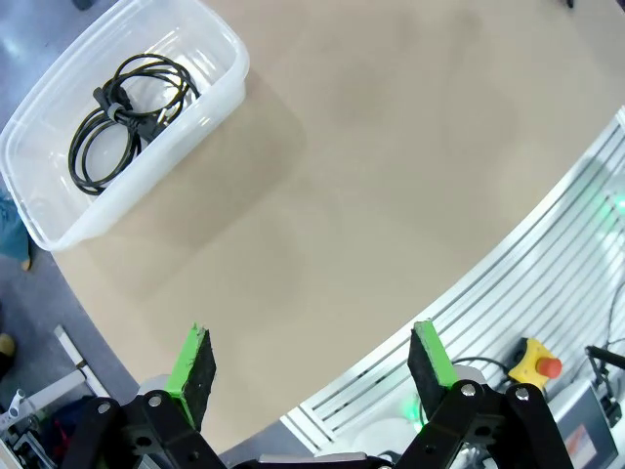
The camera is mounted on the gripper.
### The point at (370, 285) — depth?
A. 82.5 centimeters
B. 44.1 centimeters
B. 44.1 centimeters

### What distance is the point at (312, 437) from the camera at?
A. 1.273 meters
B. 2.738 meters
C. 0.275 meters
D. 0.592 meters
D. 0.592 meters

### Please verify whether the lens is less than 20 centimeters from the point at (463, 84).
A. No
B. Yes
A. No

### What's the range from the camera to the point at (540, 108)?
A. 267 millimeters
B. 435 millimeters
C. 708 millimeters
B. 435 millimeters

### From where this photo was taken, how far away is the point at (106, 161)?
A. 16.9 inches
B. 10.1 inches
A. 16.9 inches

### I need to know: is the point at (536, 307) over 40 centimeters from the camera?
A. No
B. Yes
B. Yes

